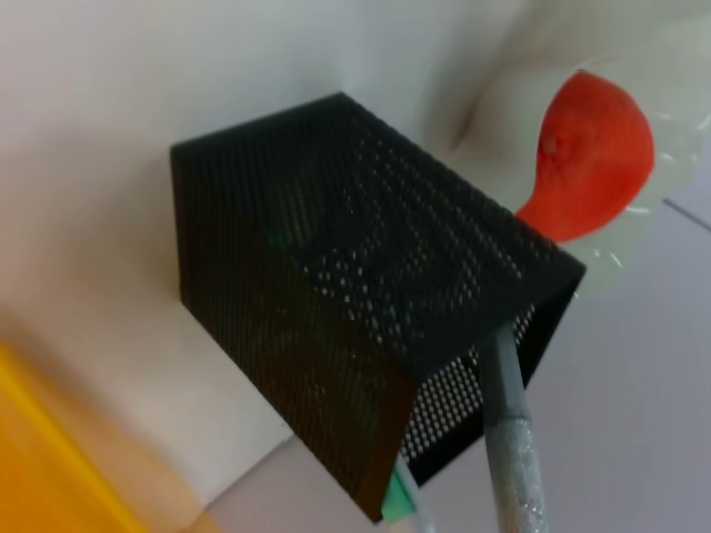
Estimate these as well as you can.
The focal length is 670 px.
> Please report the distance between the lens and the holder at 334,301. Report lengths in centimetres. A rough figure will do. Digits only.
17
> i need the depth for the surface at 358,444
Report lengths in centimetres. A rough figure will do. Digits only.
19
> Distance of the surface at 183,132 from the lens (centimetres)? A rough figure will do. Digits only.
21
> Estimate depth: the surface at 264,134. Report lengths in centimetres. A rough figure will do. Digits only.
22
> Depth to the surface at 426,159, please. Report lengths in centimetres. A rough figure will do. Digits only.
22
